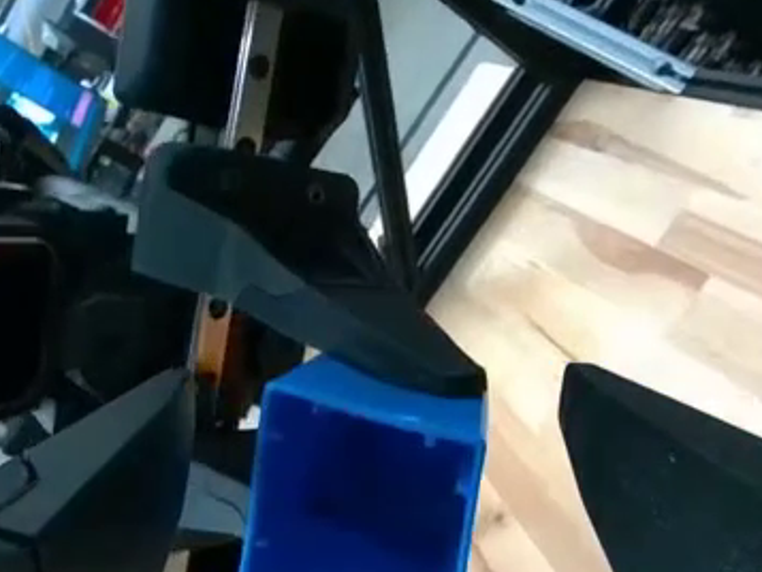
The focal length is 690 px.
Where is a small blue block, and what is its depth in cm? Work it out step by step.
Location: (368, 447)
Edges: (253, 485), (473, 519)
Apparent size = √((473 − 253)² + (519 − 485)²) = 223 px
Actual size ≈ 3.1 cm
Distance from the camera = focal length × actual size ÷ apparent size = 690 × 3.1 ÷ 223 = 9.6 cm
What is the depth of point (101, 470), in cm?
7.2
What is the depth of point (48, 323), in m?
0.173
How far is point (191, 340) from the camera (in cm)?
18.1
